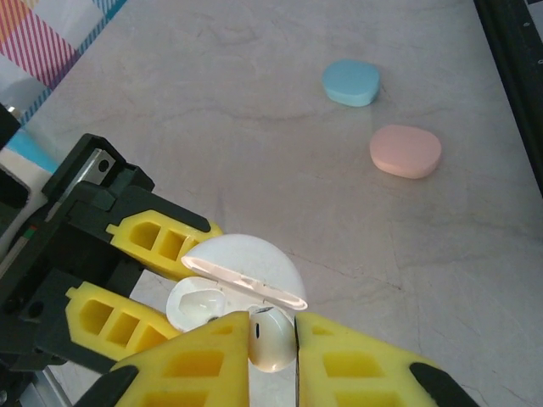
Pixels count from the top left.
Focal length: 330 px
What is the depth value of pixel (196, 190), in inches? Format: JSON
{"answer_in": 15}
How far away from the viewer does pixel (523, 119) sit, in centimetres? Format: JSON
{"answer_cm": 27}
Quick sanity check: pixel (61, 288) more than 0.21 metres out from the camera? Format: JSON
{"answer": false}
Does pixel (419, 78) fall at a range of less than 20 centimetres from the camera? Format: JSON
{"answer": false}
